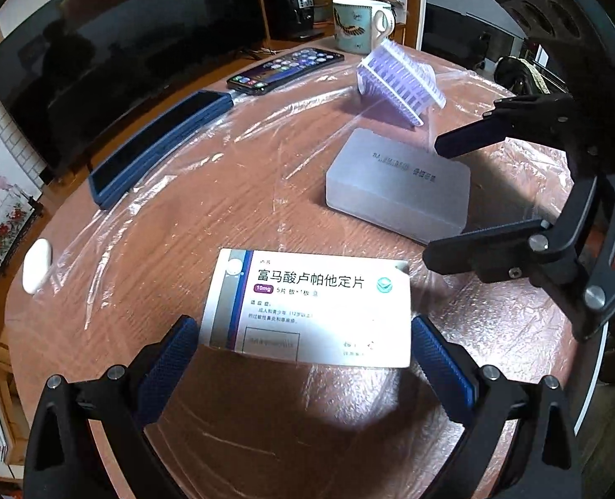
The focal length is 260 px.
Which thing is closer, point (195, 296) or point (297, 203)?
point (195, 296)

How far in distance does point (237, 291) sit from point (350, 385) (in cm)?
6.8

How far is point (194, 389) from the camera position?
10.7 centimetres

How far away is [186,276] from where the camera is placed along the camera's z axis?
0.137 m

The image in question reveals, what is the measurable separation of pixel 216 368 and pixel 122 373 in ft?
0.186

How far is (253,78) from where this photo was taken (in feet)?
0.775

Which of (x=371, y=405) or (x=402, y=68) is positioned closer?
(x=371, y=405)

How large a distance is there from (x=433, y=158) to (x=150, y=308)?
191mm

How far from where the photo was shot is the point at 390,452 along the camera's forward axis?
3.43 inches

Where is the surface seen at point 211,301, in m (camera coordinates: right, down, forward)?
(-0.044, 0.024, 0.111)

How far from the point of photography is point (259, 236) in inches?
5.76

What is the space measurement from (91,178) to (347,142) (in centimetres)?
23.3

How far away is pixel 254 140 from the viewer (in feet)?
0.619

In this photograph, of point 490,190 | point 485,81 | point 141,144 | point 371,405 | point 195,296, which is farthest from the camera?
point 485,81

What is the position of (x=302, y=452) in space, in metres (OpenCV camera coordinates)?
(-0.002, 0.094, 0.091)

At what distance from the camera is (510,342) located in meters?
0.104

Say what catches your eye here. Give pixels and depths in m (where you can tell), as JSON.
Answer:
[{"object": "white medicine box", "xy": [309, 307], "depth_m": 0.108}, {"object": "small white earbud case", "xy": [36, 265]}]

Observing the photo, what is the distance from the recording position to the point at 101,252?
0.491 ft
